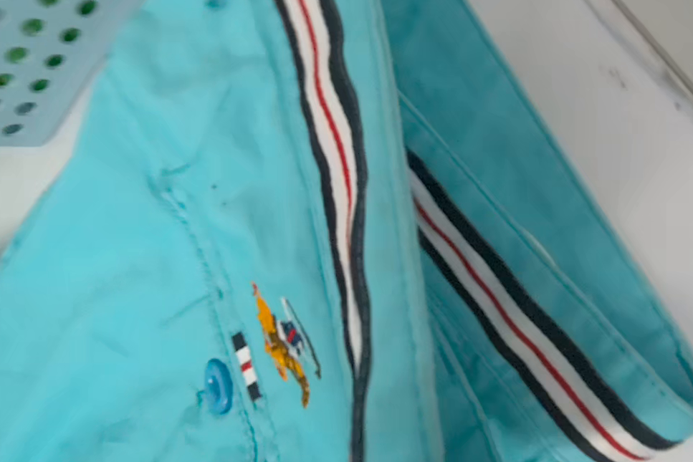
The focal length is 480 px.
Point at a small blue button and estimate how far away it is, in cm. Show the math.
Pixel: (216, 383)
Opposite edges: (218, 359), (218, 415)
Apparent size = 415 − 359 = 56 px
True size ≈ 1.8 cm
Distance from the camera = focal length × true size / apparent size = 480 × 1.8 / 56 = 15.4 cm
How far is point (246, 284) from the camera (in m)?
0.14
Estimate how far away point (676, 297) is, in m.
0.14
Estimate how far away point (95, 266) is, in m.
0.19
